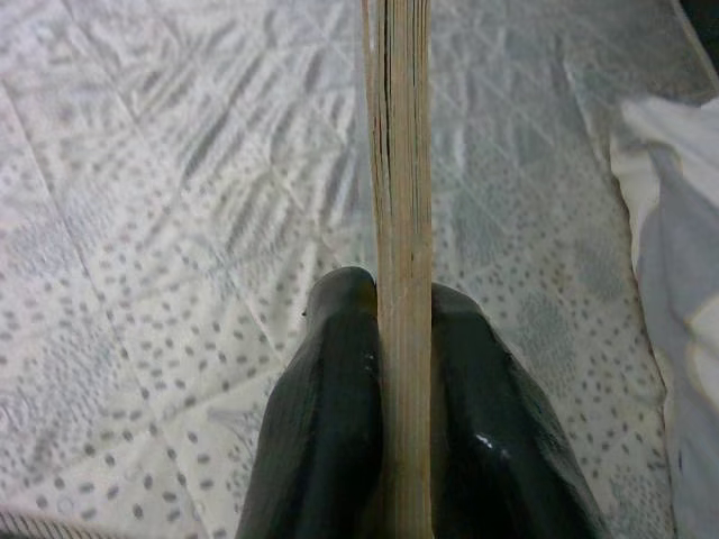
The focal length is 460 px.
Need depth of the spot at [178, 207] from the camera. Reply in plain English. Depth: 42.4 cm.
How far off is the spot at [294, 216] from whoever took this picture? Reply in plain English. Approximately 45.2 cm.
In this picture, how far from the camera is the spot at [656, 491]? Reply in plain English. Around 39.4 cm.
